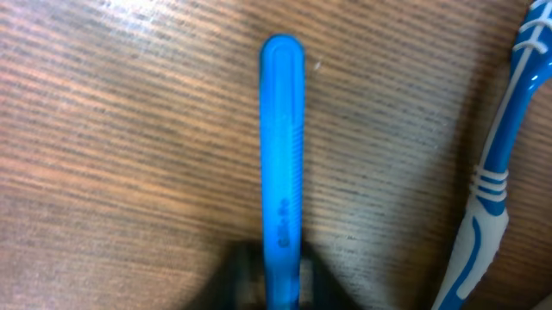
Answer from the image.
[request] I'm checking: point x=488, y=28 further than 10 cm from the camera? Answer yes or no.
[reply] No
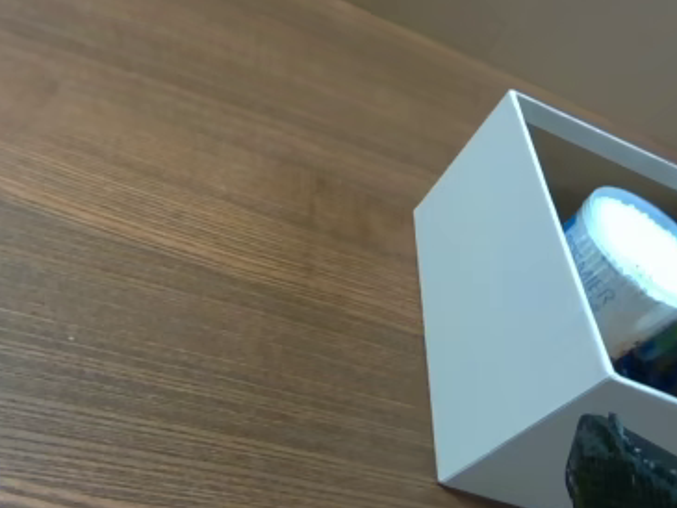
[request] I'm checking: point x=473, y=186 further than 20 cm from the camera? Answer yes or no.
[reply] Yes
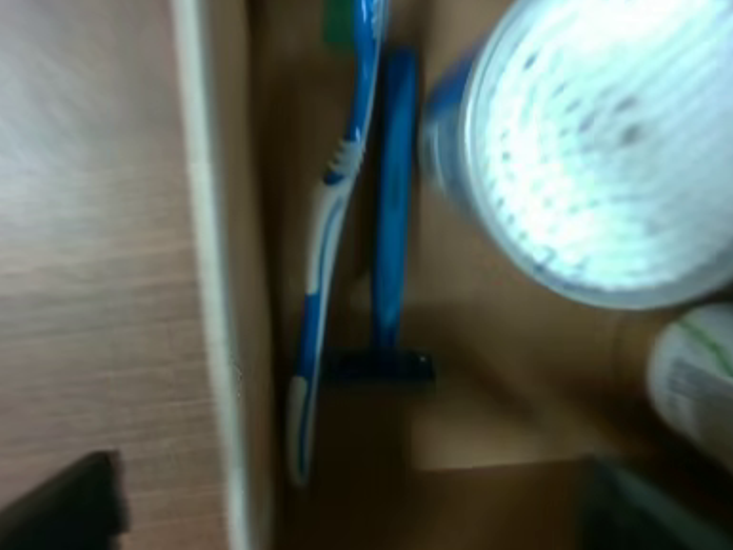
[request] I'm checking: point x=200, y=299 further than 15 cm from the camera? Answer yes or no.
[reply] Yes
